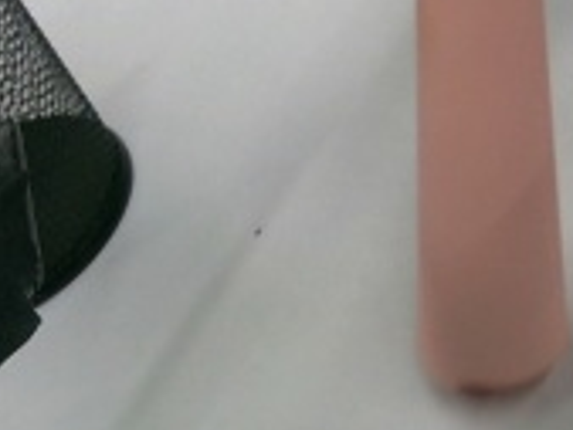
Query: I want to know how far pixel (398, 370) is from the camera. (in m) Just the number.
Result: 0.161
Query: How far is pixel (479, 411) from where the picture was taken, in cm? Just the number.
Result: 15.0
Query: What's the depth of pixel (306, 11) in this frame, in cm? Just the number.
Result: 26.3
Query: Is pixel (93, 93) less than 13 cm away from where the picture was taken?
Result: No.
